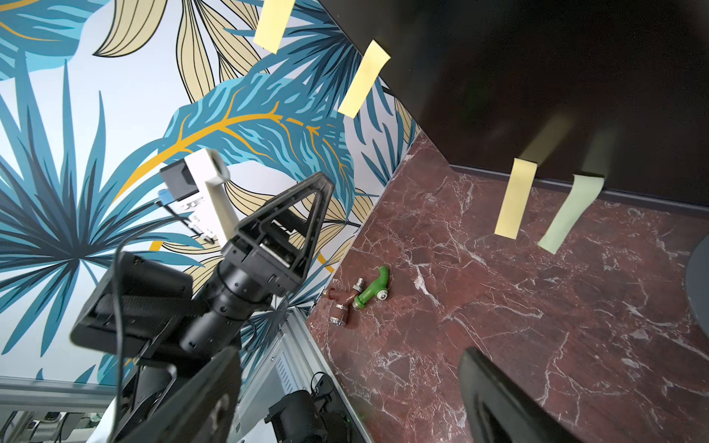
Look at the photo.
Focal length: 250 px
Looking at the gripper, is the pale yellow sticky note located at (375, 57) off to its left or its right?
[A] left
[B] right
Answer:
B
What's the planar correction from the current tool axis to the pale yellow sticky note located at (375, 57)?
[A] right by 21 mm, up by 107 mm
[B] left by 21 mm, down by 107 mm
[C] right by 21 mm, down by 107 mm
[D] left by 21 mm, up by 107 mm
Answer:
A
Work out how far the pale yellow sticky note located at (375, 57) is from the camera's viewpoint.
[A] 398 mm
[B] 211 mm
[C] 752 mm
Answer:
B
